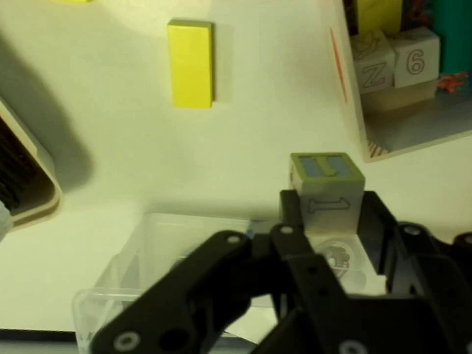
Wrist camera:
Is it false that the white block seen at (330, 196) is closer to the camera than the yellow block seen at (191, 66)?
no
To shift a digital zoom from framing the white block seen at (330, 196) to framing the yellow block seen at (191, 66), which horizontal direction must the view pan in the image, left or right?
left
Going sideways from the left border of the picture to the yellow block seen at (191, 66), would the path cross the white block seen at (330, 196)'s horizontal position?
no
